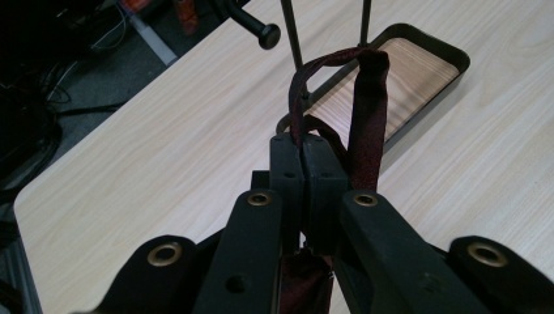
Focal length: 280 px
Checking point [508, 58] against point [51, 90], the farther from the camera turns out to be point [51, 90].
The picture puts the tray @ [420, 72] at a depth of 31.4 centimeters.
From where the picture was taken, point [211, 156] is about 34.8 centimeters away.
